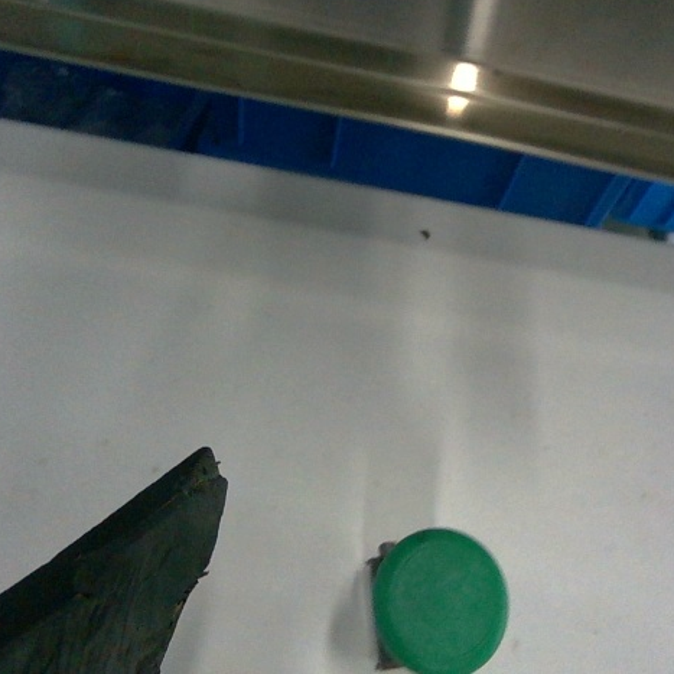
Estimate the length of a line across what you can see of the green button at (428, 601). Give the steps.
Actual span ≈ 3.8 cm
Edge pixels: (370, 601), (508, 601)
Span in pixels = 508 − 370 = 138 px
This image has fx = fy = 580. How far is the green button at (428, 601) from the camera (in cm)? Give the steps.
Depth = focal length × actual span / span in pixels = 580 × 3.8 / 138 = 16.0 cm
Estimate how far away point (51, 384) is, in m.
0.24
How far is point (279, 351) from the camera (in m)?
0.26
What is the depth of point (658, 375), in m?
0.29
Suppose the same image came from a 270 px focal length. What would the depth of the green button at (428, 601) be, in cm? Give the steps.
Depth = focal length × actual span / span in pixels = 270 × 3.8 / 138 = 7.4 cm
